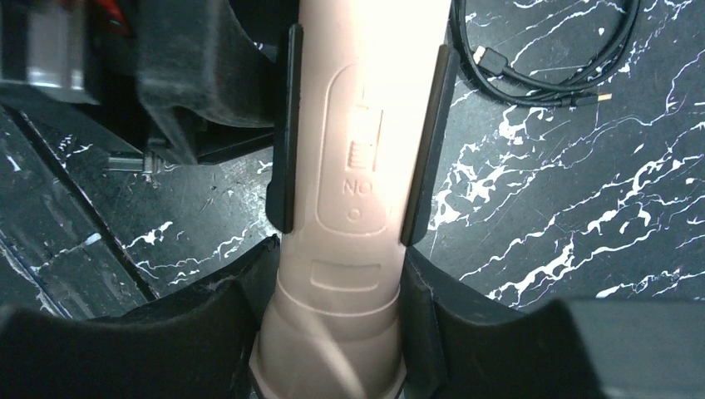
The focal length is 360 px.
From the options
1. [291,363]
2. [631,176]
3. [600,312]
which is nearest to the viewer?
[600,312]

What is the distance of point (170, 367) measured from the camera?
58mm

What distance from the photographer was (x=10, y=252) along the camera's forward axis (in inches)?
10.83

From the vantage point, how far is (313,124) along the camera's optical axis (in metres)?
0.080

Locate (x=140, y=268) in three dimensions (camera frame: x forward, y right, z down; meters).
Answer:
(0.289, -0.172, 0.052)

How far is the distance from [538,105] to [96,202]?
1.147 feet

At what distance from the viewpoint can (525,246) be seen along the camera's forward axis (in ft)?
1.023

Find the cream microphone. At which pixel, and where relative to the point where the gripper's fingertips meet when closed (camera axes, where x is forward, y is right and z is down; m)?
(353,167), offset (-0.068, 0.008, -0.026)

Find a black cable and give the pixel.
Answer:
[536,84]

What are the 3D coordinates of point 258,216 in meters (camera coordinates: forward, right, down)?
(0.288, -0.076, 0.011)

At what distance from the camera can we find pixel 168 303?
0.262 ft

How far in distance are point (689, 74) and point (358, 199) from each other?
1.179 feet

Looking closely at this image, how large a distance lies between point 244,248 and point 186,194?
6.1cm

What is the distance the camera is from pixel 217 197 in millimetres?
282

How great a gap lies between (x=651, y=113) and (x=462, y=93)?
0.536 ft

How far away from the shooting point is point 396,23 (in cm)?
7.2

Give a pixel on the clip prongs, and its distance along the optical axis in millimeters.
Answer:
[288,141], 83 millimeters

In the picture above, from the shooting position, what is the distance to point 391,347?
4.00 inches

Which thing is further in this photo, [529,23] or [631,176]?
[631,176]

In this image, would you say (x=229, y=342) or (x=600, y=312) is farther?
(x=229, y=342)
